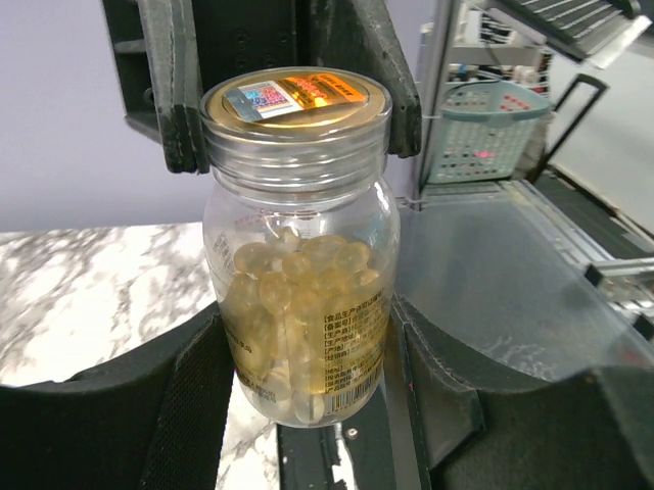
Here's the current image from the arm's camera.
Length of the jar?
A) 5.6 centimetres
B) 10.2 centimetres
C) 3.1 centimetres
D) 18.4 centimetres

B)

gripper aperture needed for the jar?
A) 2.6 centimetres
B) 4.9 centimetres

B)

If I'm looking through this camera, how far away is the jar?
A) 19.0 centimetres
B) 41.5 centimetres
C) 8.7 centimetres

C)

